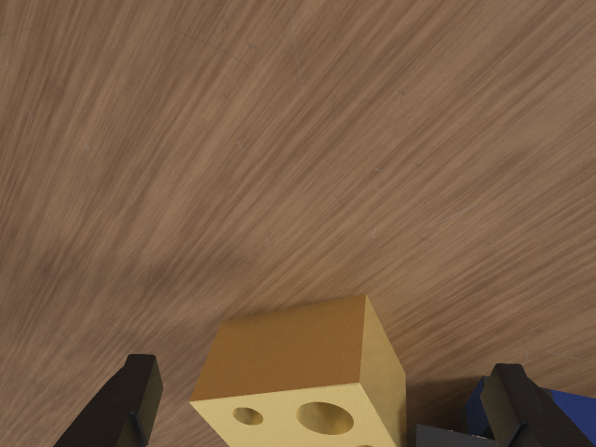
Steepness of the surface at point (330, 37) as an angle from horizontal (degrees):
0
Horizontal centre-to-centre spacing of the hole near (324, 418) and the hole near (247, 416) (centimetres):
3.4
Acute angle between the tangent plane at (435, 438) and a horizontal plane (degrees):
75
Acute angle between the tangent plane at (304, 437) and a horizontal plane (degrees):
0
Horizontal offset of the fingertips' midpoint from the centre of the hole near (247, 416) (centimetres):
8.8
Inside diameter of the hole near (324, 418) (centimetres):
2.4
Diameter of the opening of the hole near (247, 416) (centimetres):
1.4
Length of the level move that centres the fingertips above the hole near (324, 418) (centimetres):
7.3
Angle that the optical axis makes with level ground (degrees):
52
